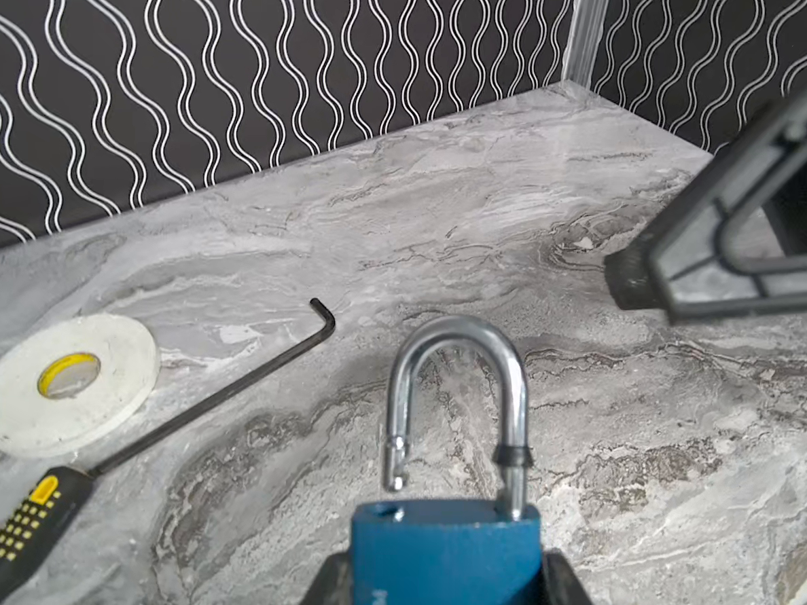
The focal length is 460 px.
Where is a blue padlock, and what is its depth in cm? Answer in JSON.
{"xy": [446, 559], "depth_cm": 8.5}
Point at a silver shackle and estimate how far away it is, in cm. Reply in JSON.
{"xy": [469, 332], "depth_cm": 9.6}
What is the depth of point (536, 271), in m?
0.463
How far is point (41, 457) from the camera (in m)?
0.314
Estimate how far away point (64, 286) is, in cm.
41.9
